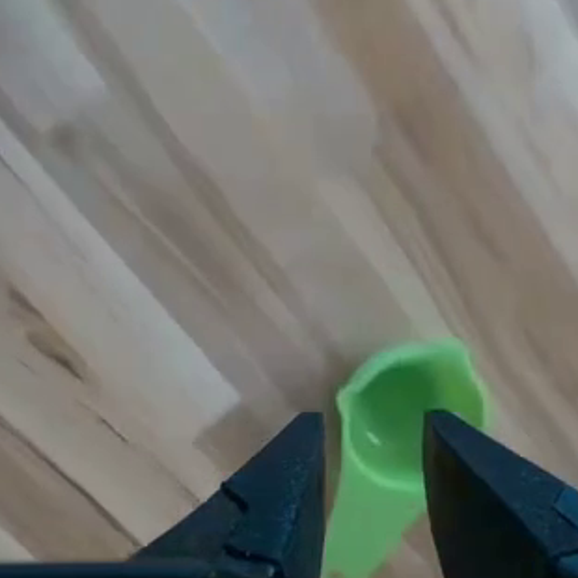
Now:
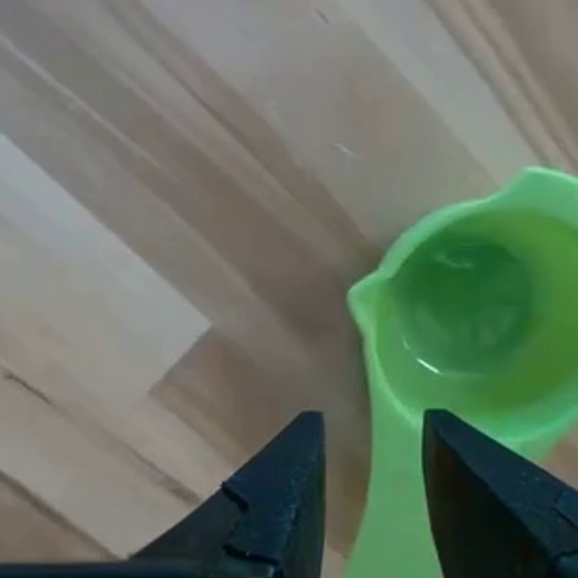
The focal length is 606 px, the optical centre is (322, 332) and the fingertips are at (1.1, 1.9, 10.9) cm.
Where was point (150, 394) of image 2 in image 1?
[194, 443]
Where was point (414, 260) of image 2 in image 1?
[375, 382]
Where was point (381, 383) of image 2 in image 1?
[349, 450]
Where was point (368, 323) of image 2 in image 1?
[345, 414]
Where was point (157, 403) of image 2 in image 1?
[198, 449]
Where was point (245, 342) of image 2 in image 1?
[261, 413]
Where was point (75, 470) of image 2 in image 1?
[134, 491]
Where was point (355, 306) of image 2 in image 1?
[338, 403]
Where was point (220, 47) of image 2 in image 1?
[274, 241]
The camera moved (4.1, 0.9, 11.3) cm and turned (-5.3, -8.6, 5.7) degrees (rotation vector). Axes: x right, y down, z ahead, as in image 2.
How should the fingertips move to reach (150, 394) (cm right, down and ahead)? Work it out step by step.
Match in image 1: (194, 443)
Lens distortion: small
Corrected for the turn = (194, 443) rotated by (5.3, 8.6, -5.7) degrees = (296, 392)
Disparity in x = 296 − 150 = 146 px
Pixels from centre = 296 − 322 = -26 px
Depth = (focal length × move right − pixels from centre × move ahead) ÷ disparity = (606 × 4.1 − (-26) × 11.3) ÷ 146 = (2484.6 − (-293.8)) ÷ 146 = 2778.4 ÷ 146 = 19.0 cm
Right of the camera = (x − centre x) × depth ÷ focal length = (150 − 322) × 19.0 ÷ 606 = -5.4 cm
Down from the camera = (y − centre y) × depth ÷ focal length = (394 − 332) × 19.0 ÷ 606 = 1.9 cm
From the fingertips = (right, down, depth) − fingertips = (-5.4, 1.9, 19.0) − (1.1, 1.9, 10.9) = (-6.5, 0.0, 8.1) cm
If I closed now, would that point be between the fingertips? no
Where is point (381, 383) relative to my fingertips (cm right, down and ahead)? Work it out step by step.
Match in image 1: (349, 450)
Lens distortion: small
Corrected for the turn = (349, 450) rotated by (5.3, 8.6, -5.7) degrees = (449, 387)
Disparity in x = 449 − 381 = 68 px
Pixels from centre = 449 − 322 = 127 px
Depth = (focal length × move right − pixels from centre × move ahead) ÷ disparity = (606 × 4.1 − 127 × 11.3) ÷ 68 = (2484.6 − 1435.1) ÷ 68 = 1049.5 ÷ 68 = 15.4 cm
Right of the camera = (x − centre x) × depth ÷ focal length = (381 − 322) × 15.4 ÷ 606 = 1.5 cm
Down from the camera = (y − centre y) × depth ÷ focal length = (383 − 332) × 15.4 ÷ 606 = 1.3 cm
From the fingertips = (right, down, depth) − fingertips = (1.5, 1.3, 15.4) − (1.1, 1.9, 10.9) = (0.4, -0.6, 4.5) cm
If I closed now, would that point be between the fingertips? no
